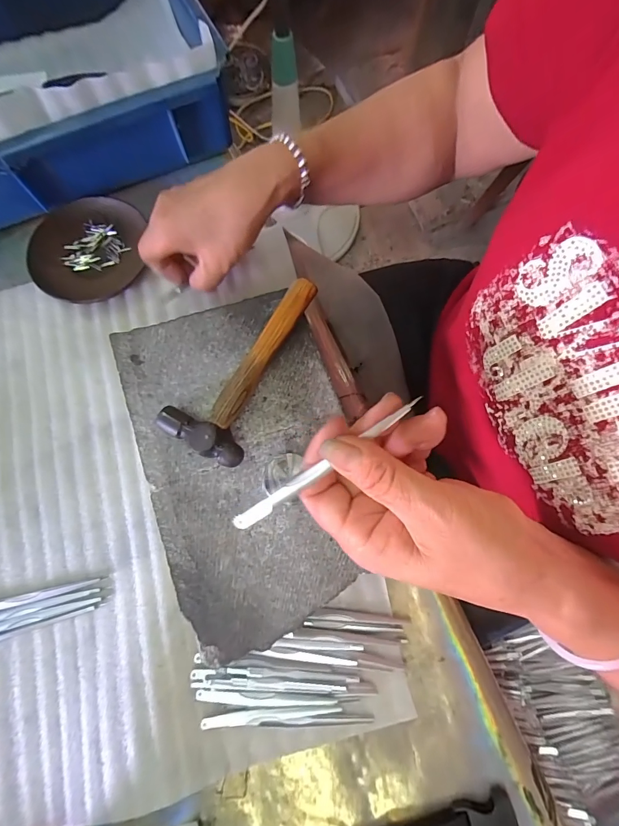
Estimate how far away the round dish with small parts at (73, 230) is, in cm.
36.0
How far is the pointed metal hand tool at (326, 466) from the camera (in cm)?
18.3
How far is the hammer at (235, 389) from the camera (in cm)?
27.4
